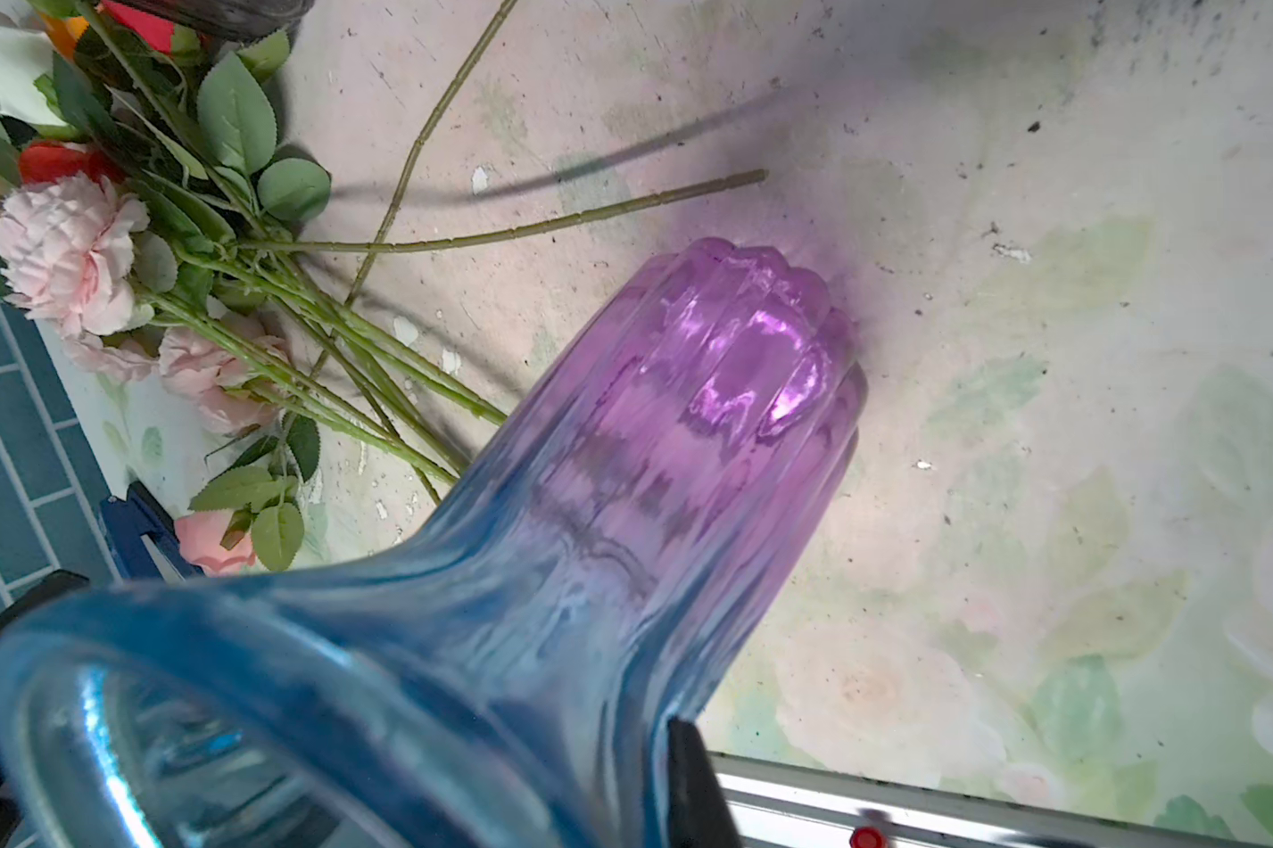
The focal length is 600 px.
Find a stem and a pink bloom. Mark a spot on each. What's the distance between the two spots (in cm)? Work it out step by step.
Stem: pixel (756, 175), depth ≈ 23.6 cm
Pink bloom: pixel (67, 223), depth ≈ 28.3 cm
Offset in the image plane ≈ 31.5 cm
Depth offset = 28.3 - 23.6 = 4.7 cm
Total distance = √(offset in the image plane² + depth offset²) = √(31.5² + 4.7²) = 31.8 cm
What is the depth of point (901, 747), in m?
0.279
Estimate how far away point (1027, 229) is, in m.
0.202
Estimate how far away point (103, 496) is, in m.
0.649
